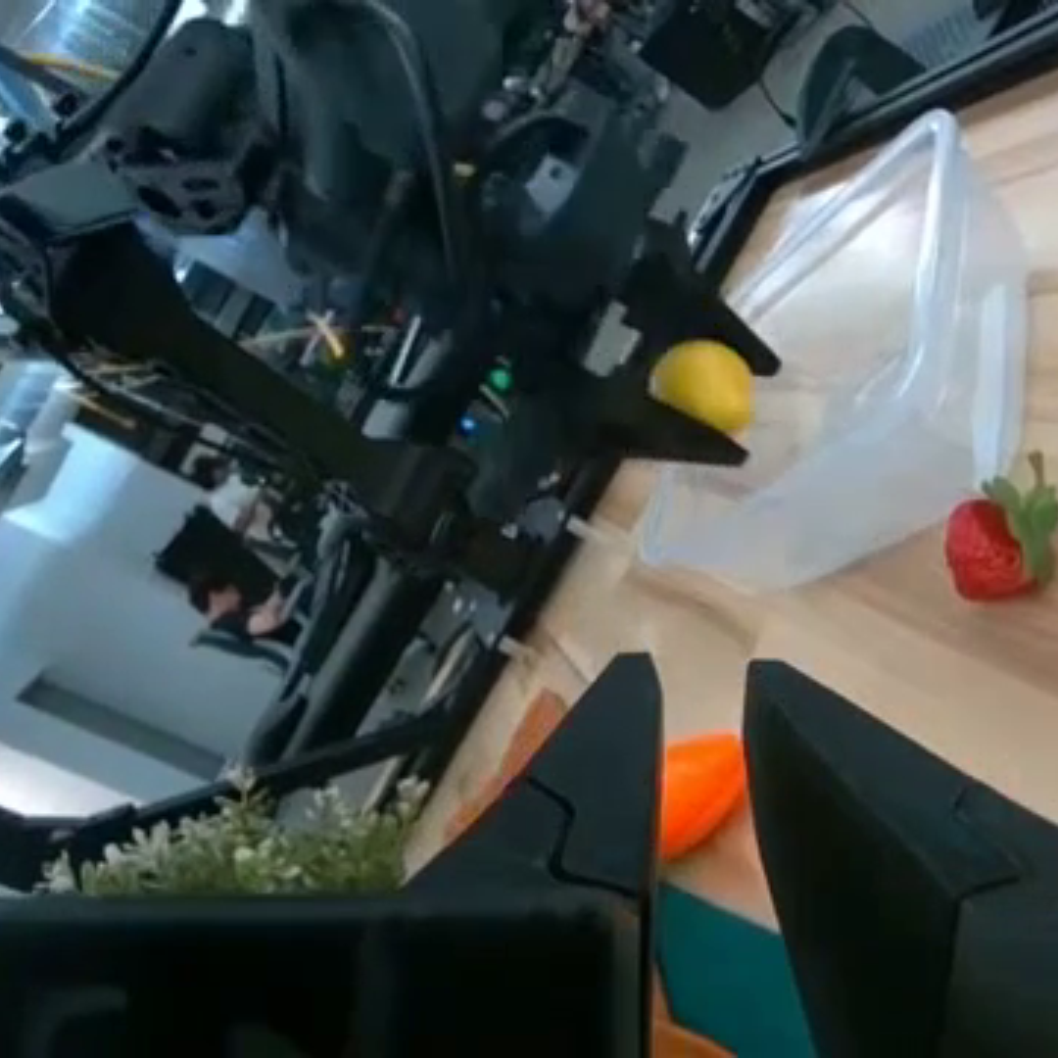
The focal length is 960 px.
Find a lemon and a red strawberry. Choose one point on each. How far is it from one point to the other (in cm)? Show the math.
Lemon: pixel (703, 380), depth ≈ 37.6 cm
Red strawberry: pixel (997, 533), depth ≈ 29.8 cm
Gap across the image ≈ 10.3 cm
Depth gap = 37.6 − 29.8 = 7.8 cm
Straight-line distance = √(gap across the image² + depth gap²) = √(10.3² + 7.8²) = 12.9 cm
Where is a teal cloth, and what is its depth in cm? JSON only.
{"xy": [724, 956], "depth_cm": 34.3}
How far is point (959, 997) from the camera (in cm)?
5.9
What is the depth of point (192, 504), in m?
4.175
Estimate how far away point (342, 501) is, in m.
0.684
